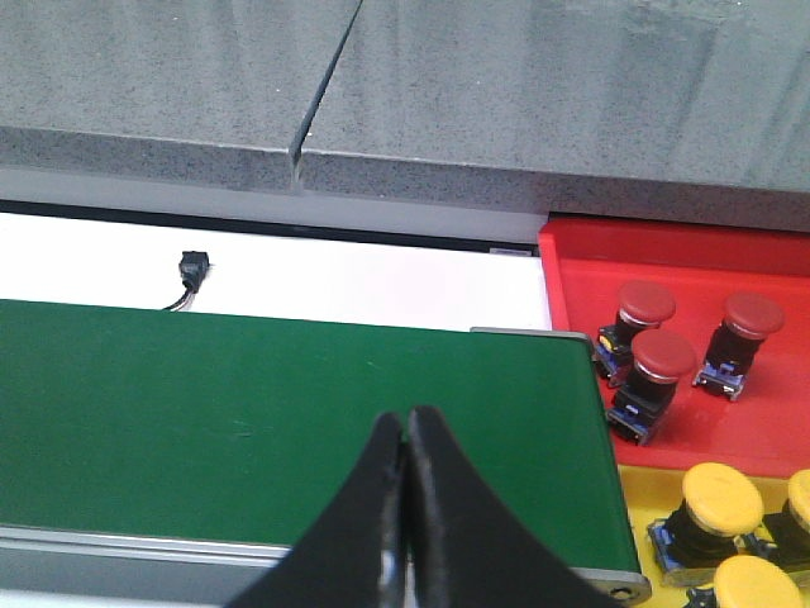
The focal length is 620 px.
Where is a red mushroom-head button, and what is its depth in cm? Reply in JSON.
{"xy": [646, 300], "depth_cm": 41.9}
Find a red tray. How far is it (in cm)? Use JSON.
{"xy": [757, 433], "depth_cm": 43.1}
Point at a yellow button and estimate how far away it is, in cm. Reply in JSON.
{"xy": [724, 500], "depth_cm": 31.3}
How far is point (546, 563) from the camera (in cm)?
6.8
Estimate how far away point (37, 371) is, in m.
0.362
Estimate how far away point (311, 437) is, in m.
0.337
